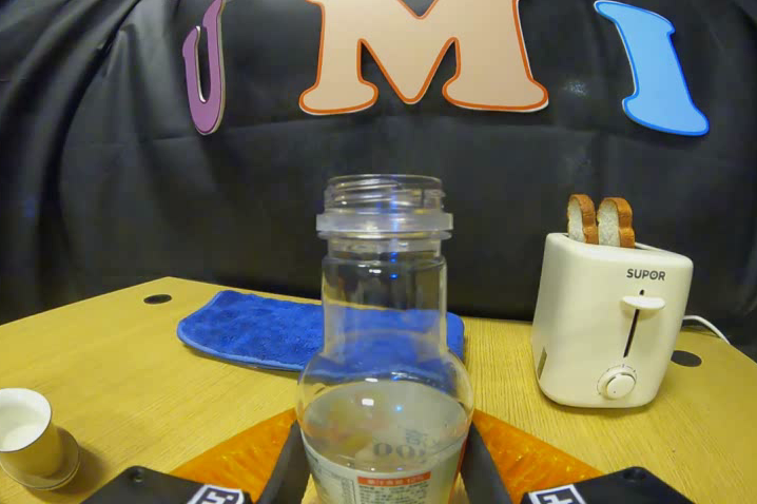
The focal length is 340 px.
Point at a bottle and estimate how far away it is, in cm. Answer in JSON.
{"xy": [386, 392], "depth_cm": 9.1}
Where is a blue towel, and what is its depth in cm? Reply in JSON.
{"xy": [250, 329], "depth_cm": 38.9}
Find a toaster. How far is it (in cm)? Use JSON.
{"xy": [612, 303], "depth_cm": 22.4}
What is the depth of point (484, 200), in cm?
44.6
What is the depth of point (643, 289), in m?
0.21
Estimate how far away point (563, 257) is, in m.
0.28
